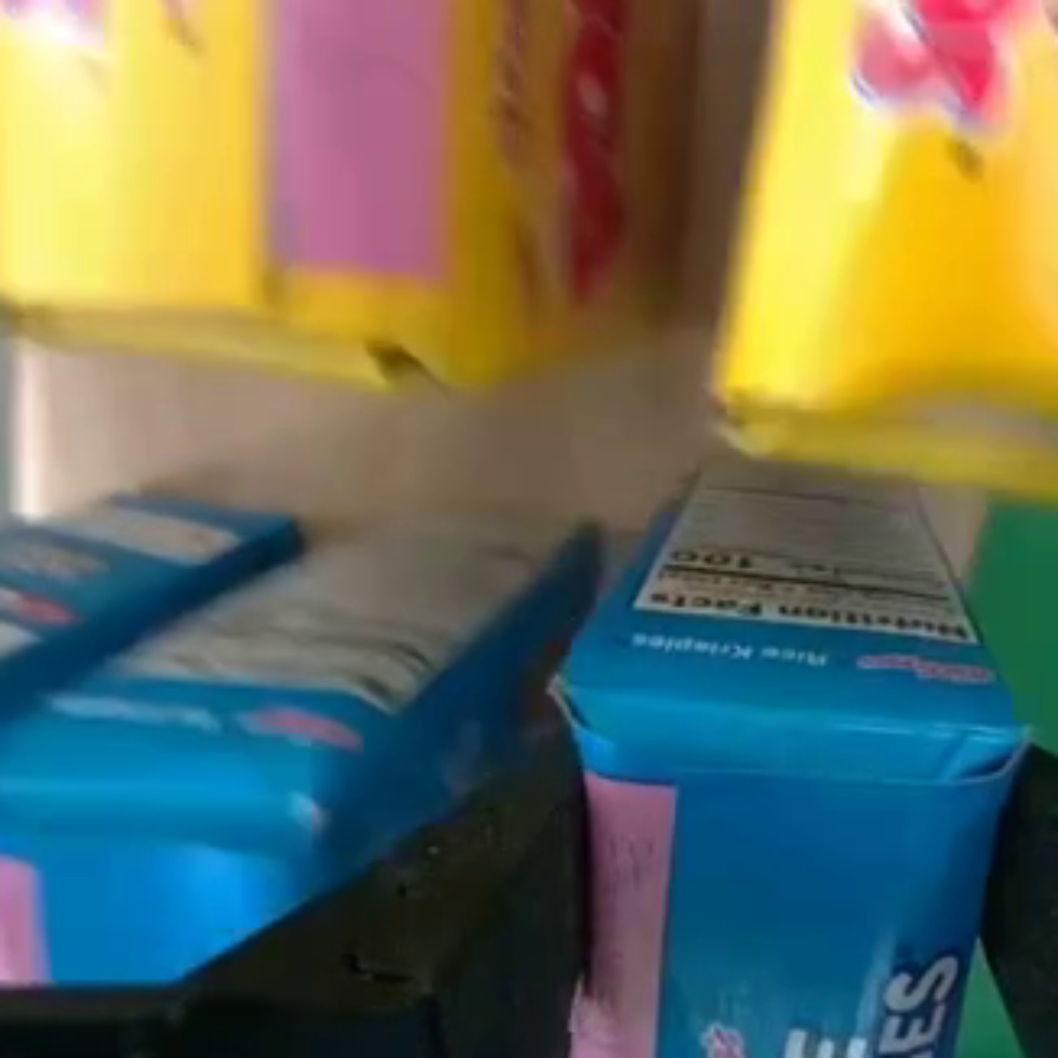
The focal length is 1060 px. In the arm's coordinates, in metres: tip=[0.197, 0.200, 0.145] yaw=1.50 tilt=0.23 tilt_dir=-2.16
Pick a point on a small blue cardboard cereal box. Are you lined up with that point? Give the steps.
Small blue cardboard cereal box: pixel (780, 679)
Where the gripper would land: (781, 770)
Offset right in the picture ~ 0.001 m
Offset up in the picture ~ 0.015 m
Picture right, in the arm's axes = (cos(yaw), sin(yaw)) = (cos(1.50), sin(1.50)) = (0.071, 0.997)
Picture up, in the arm's axes = (-sin(yaw), cos(yaw)) = (-0.997, 0.071)
Move = offset right * picture right + offset up * picture up = 0.001 * (0.071, 0.997) + 0.015 * (-0.997, 0.071) = (-0.015, 0.002) m
Target = tip + move = (0.197, 0.200) + (-0.015, 0.002) = (0.182, 0.202) m
Distance to move = sqrt((-0.015)**2 + 0.002**2) = 0.015 m
Lined up (within 0.02 m)? 0.015 < 0.02, so yes
